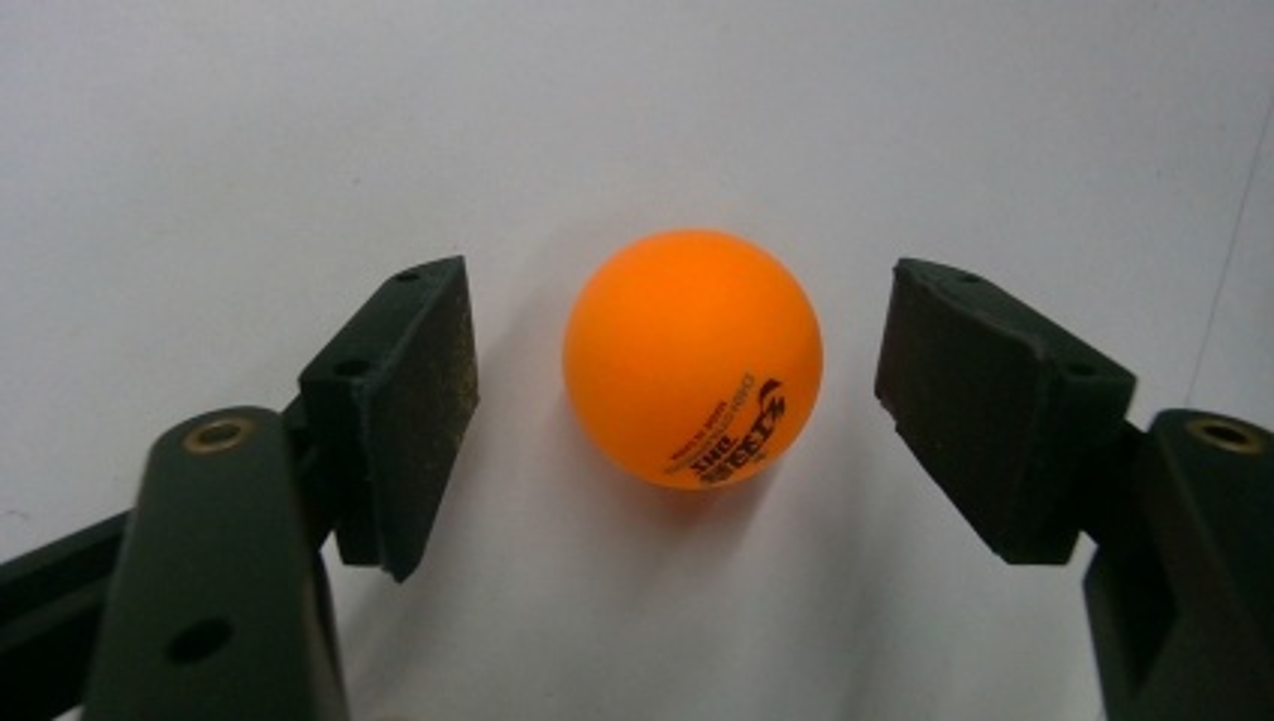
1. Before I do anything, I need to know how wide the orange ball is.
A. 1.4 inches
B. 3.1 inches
A
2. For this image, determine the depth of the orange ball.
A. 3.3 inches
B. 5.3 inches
A
